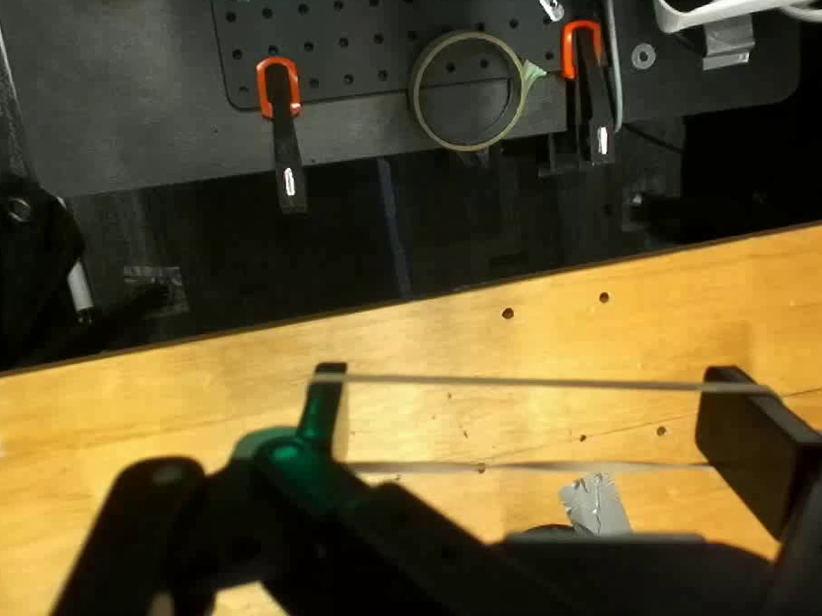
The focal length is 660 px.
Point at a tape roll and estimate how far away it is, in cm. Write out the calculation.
Position in the image: (525, 68)
Edge pixels: (432, 139), (502, 41)
Span in the image = sqrt((502 - 432)**2 + (139 - 41)**2) = 120 px
Actual span ~ 8.7 cm
Depth = focal length * actual span / span in the image = 660 * 8.7 / 120 = 47.8 cm
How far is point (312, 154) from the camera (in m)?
0.505
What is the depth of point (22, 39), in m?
0.462
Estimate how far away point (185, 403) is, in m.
0.515
